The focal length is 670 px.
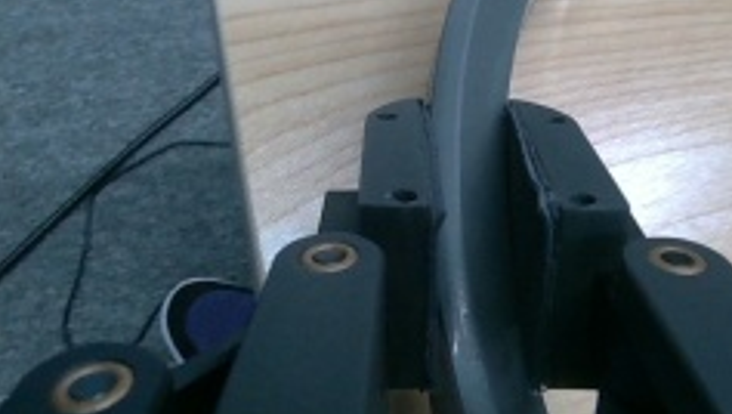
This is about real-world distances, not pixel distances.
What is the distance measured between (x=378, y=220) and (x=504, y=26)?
1.81 inches

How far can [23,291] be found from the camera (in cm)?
71.1

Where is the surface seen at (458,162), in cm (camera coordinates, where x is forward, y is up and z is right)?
(9.7, 0.7, 1.4)

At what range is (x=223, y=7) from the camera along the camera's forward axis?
0.14m

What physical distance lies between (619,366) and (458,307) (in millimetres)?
22

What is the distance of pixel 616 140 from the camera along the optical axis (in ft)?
0.46

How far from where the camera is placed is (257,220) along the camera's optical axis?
4.73 inches

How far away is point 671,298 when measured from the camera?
0.07 metres

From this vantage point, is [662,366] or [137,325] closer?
[662,366]

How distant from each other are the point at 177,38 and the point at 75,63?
12.0cm

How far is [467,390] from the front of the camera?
3.34 inches

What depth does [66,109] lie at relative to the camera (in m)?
0.79

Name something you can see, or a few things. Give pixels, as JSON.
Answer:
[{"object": "ring", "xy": [498, 88]}]

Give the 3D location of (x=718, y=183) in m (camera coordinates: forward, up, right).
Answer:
(0.140, 0.005, 0.077)

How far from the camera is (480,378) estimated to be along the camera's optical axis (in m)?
0.09

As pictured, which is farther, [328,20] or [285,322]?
[328,20]

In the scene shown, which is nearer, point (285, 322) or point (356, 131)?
point (285, 322)

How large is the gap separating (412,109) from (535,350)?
4.1 cm
